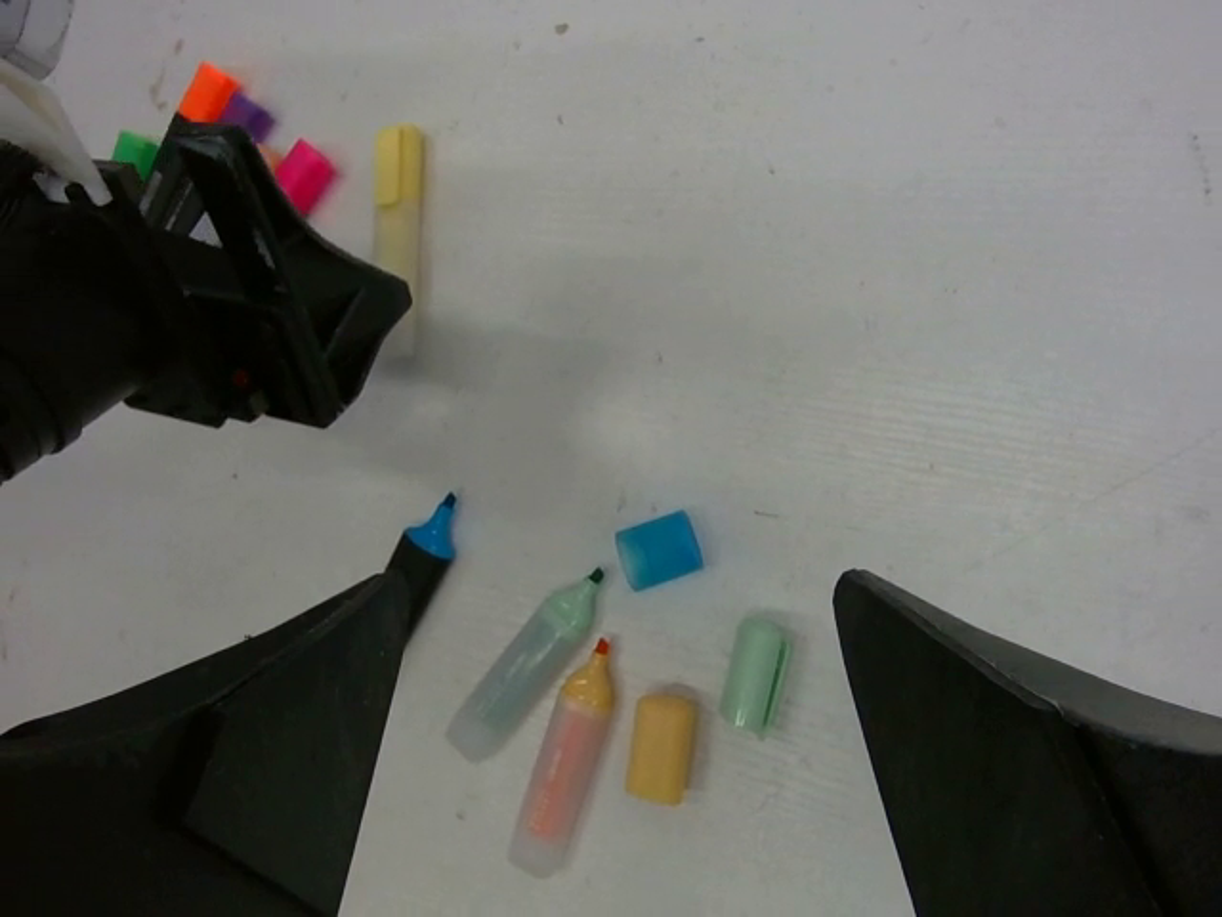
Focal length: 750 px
Q: Suppose the gripper picks items starting from the bottom of the frame and working up. Which of the blue cap at pixel [659, 549] or the pink cap at pixel [308, 172] does it pick first?
A: the blue cap
Q: To keep a napkin apart from the pink cap at pixel [308, 172], which side of the photo, left or right, should it be placed on?
A: right
Q: Suppose the pink cap at pixel [308, 172] and the blue cap at pixel [659, 549] trade spots. Would the pink cap at pixel [308, 172] then be the one farther right in the image?
A: yes
